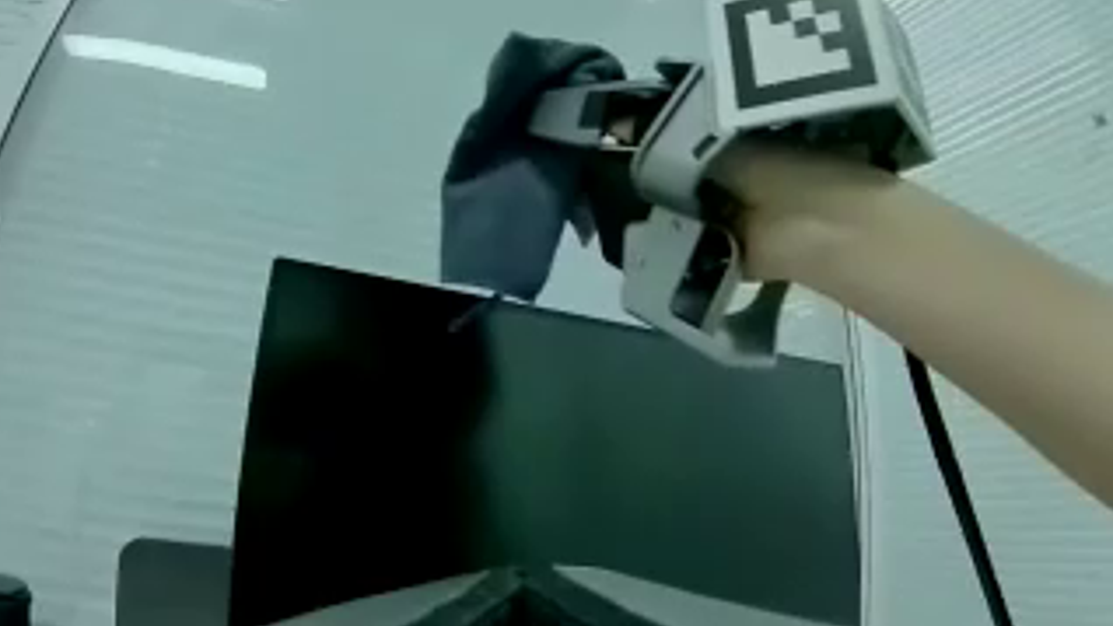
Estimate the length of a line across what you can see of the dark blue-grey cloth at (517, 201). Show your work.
Real span ≈ 14.3 cm
Edge pixels: (499, 290), (550, 40)
Span in pixels = √((550 - 499)² + (290 - 40)²) = 255 px
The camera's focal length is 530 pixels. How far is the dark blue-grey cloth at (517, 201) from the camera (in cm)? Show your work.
Distance = focal length × real span / span in pixels = 530 × 14.3 / 255 = 29.7 cm
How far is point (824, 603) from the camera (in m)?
0.476
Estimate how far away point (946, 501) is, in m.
0.675
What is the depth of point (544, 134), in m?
0.274
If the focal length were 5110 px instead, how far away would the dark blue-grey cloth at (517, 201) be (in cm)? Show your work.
Distance = focal length × real span / span in pixels = 5110 × 14.3 / 255 = 286.6 cm
